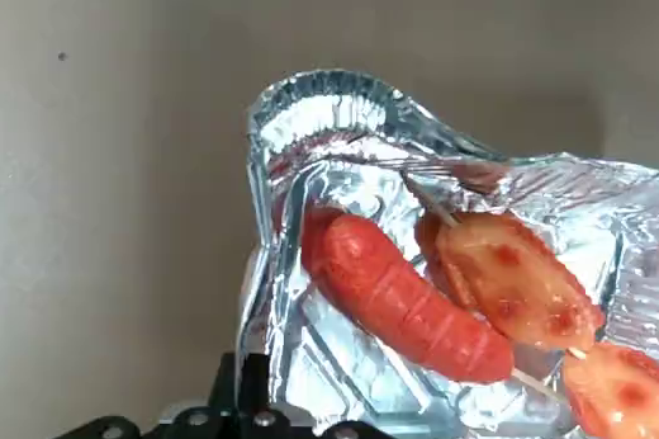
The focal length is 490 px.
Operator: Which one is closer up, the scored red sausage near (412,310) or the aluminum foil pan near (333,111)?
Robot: The aluminum foil pan
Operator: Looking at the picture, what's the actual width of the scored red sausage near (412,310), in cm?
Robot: 2.9 cm
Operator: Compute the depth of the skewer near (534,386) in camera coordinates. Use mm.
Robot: 218 mm
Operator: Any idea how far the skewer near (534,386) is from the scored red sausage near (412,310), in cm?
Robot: 8.4 cm
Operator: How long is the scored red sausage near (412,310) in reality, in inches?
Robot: 3.8 in
